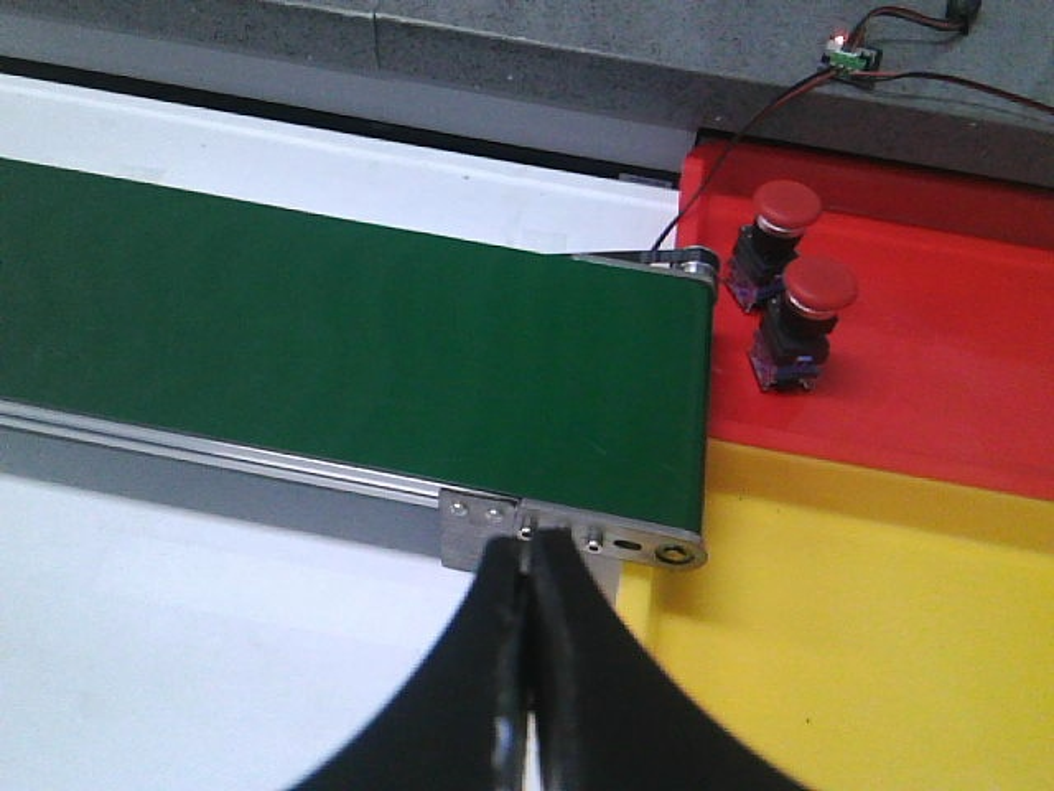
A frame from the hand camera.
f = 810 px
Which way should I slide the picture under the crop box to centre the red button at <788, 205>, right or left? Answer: left
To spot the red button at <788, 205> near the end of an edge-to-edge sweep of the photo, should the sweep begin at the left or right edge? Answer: left
